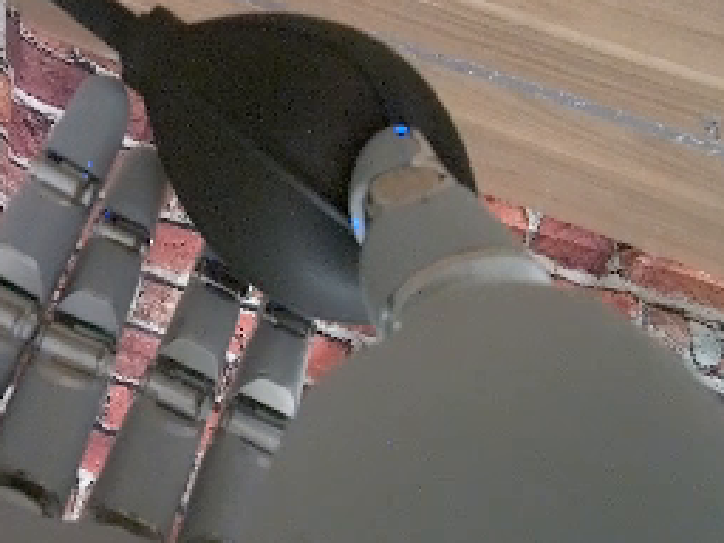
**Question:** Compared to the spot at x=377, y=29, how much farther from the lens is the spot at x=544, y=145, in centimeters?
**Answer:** 11.6 cm

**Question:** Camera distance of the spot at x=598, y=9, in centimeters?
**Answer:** 46.2 cm

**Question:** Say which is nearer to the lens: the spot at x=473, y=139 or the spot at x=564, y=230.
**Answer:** the spot at x=473, y=139

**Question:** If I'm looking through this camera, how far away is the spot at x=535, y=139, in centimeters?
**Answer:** 65.5 cm

